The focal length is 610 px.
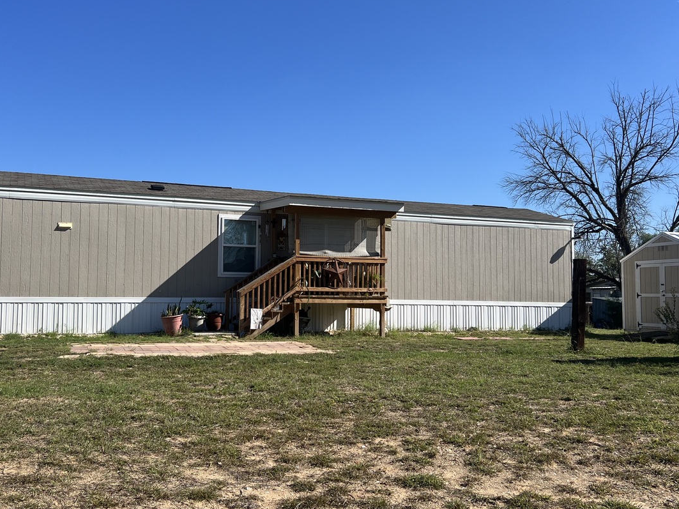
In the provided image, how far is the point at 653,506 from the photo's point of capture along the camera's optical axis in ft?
9.89

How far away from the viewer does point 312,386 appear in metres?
6.04

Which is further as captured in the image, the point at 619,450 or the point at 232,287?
the point at 232,287

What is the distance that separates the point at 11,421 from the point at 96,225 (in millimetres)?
7895

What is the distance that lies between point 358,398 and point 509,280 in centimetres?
1088

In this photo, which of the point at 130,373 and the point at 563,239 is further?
the point at 563,239

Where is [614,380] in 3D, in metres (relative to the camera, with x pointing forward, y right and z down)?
(6.76, 2.92, 1.34)

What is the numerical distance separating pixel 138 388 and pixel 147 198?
6961mm

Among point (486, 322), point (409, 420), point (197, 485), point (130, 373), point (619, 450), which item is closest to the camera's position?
point (197, 485)

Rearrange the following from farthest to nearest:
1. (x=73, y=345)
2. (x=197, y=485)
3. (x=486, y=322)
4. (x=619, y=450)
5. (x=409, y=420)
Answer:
(x=486, y=322) → (x=73, y=345) → (x=409, y=420) → (x=619, y=450) → (x=197, y=485)

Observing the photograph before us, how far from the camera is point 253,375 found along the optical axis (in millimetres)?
6702

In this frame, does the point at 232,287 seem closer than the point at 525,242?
Yes

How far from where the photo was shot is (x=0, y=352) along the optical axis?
8.23 metres

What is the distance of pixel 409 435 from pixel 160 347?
6.09 meters

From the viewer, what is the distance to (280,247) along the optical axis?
13.2 metres

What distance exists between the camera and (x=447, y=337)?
12.7 metres

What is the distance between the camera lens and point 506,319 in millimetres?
15512

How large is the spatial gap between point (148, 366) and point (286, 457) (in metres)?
4.06

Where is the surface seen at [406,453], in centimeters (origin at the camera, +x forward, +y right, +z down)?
(382, 41, 123)

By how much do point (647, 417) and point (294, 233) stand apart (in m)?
8.80

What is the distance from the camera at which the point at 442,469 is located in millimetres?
3528

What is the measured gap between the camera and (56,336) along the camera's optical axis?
10.7 metres

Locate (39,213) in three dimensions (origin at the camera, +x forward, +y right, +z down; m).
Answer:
(11.15, -5.69, -0.77)
